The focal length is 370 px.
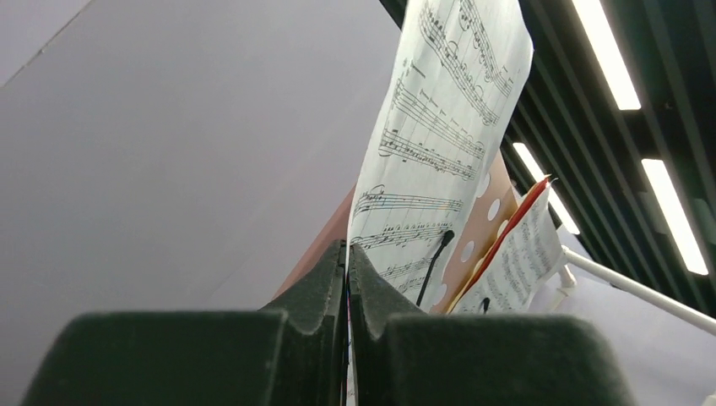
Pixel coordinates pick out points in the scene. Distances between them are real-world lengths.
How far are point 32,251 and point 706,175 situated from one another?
3231 mm

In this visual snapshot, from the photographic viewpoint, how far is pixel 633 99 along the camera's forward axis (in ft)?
6.724

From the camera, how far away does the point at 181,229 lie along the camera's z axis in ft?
1.999

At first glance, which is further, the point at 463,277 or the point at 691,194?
the point at 691,194

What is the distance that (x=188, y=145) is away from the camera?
1.908 ft

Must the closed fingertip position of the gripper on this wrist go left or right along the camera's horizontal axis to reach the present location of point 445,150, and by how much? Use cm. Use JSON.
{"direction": "right", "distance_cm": 5.7}

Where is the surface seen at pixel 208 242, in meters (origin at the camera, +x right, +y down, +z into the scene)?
(-0.249, 0.063, 0.638)

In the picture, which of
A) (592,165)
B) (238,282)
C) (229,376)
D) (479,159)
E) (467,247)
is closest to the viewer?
(229,376)

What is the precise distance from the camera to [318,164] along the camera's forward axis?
0.710m

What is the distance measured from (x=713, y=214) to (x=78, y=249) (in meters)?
3.589

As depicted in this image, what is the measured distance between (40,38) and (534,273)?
69.5 centimetres

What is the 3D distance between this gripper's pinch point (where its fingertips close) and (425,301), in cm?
15.4

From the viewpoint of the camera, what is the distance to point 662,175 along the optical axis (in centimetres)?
247.4

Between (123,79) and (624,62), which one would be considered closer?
(123,79)

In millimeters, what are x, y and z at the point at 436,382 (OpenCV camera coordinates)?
(7, 15, 30)

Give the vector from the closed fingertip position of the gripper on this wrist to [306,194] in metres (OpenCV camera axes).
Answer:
(-0.084, -0.040, 0.563)

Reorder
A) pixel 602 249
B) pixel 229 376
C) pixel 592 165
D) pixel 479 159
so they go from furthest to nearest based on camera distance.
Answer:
pixel 602 249 > pixel 592 165 > pixel 479 159 > pixel 229 376

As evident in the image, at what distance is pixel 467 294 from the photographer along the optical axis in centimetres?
33.4

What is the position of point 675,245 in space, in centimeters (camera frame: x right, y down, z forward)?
(274.5, 33.1, 304.8)

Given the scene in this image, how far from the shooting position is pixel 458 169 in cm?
23.9

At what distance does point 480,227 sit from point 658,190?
3.108 m

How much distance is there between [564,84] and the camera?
214.7cm

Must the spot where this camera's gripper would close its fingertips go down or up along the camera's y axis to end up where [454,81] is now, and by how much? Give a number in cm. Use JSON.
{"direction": "up", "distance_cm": 8.3}

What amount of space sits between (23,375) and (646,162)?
3215 mm

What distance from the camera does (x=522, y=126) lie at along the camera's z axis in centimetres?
258.5

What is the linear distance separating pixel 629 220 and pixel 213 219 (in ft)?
11.058

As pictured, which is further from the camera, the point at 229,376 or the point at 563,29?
the point at 563,29
